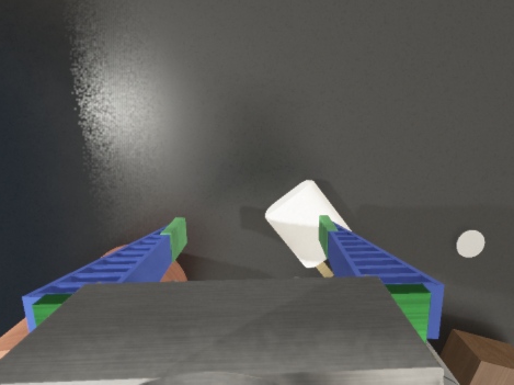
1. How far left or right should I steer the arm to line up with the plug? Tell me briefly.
Something like 1.2 inches to the right.
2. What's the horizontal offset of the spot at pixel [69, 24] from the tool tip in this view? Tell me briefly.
From here, 4.4 inches to the left.
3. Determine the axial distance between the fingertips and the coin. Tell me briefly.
Estimated 1.5 inches.
